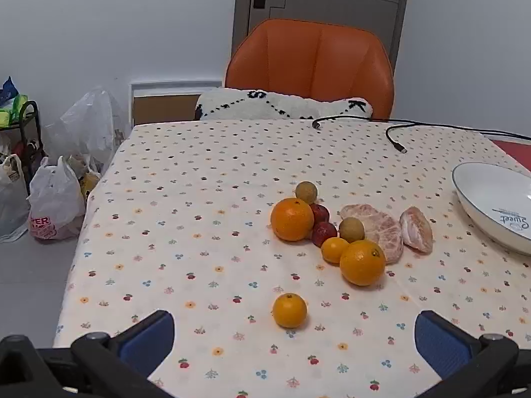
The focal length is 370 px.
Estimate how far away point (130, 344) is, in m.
0.10
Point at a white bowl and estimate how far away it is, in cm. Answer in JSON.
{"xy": [518, 211], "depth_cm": 46.0}
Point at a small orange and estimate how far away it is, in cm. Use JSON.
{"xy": [362, 263], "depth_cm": 30.0}
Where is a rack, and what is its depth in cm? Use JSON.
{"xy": [26, 119], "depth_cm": 133.7}
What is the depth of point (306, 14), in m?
1.60
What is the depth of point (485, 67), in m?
1.24
